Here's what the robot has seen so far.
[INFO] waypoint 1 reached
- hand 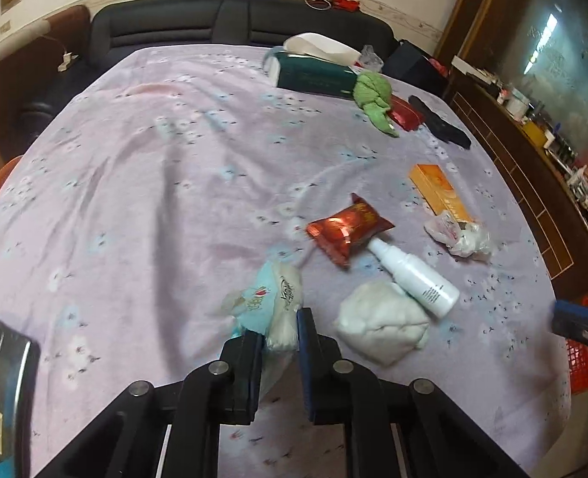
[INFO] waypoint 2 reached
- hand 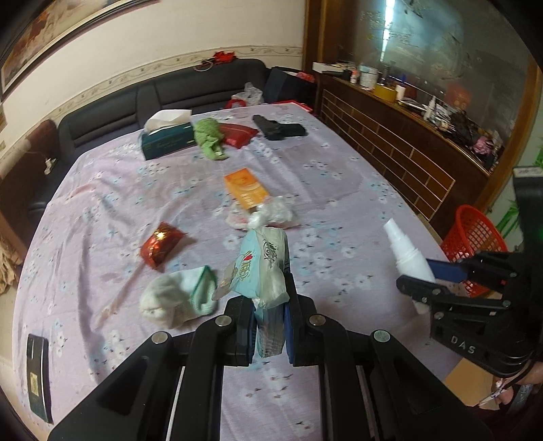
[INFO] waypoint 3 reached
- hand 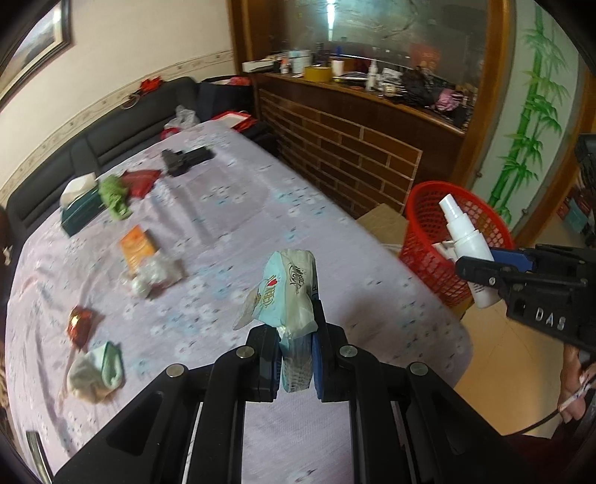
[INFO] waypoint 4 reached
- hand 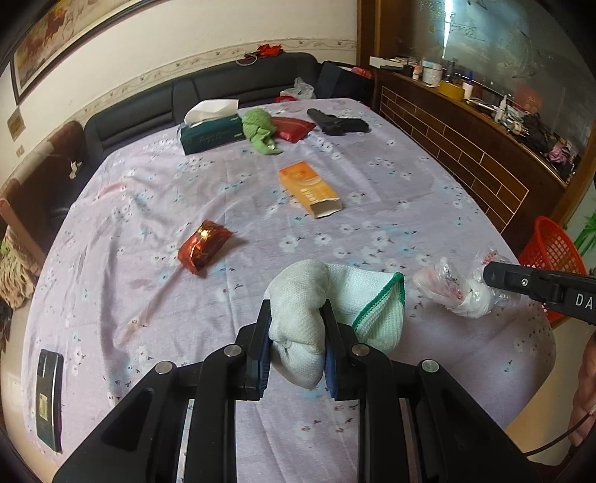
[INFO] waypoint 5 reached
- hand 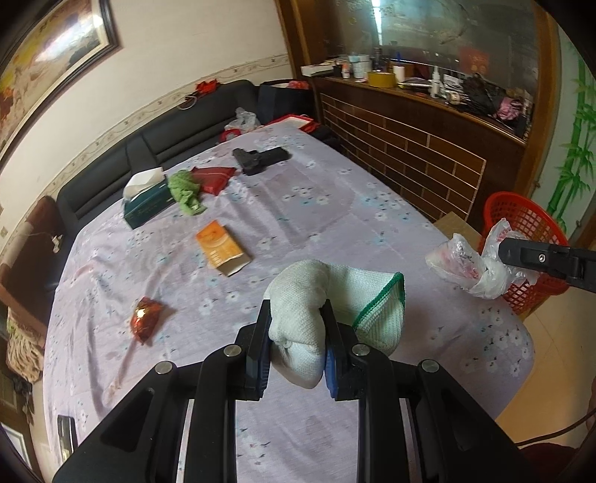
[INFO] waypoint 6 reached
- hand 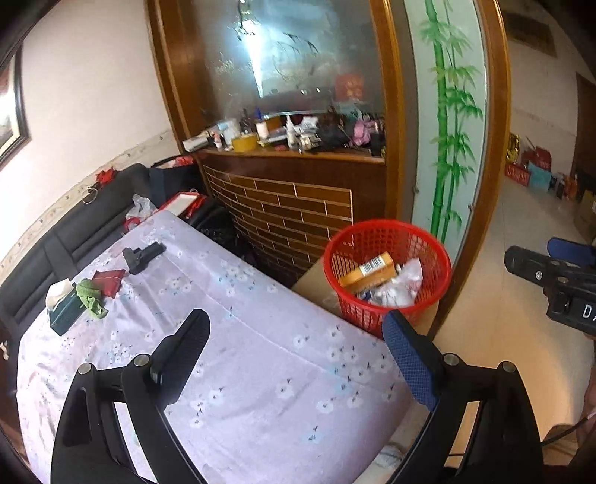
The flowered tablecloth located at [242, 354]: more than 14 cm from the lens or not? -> yes
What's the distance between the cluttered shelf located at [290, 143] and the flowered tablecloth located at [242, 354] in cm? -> ~63.3 cm
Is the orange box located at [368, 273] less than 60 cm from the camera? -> yes
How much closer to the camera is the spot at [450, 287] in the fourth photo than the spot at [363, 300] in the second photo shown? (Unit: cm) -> 9.9 cm
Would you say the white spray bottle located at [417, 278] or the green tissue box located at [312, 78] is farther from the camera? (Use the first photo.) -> the green tissue box
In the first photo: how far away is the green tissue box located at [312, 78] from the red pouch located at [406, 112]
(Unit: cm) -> ~18.8 cm
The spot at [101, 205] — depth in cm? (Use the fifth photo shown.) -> ~114.2 cm
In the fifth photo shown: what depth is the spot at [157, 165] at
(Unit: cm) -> ~122.2 cm
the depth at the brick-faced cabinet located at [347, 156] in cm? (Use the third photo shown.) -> ~76.4 cm
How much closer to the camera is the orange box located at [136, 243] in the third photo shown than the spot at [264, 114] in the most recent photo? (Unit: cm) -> 51.5 cm
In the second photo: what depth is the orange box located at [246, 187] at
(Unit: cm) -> ~34.0 cm
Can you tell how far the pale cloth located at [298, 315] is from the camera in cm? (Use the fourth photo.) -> ~9.2 cm
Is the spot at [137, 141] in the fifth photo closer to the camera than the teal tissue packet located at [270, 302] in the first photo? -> no
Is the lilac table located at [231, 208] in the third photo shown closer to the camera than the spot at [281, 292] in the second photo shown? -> no
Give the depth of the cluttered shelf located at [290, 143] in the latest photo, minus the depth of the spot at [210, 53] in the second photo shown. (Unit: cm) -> -46.0 cm
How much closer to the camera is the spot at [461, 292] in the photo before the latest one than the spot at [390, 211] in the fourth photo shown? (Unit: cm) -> 8.0 cm
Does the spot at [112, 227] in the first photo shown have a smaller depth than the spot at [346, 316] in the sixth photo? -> yes
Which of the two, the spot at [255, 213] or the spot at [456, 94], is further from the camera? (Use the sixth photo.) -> the spot at [255, 213]
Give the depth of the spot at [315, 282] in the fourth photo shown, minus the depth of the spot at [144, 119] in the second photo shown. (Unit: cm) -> -101.3 cm
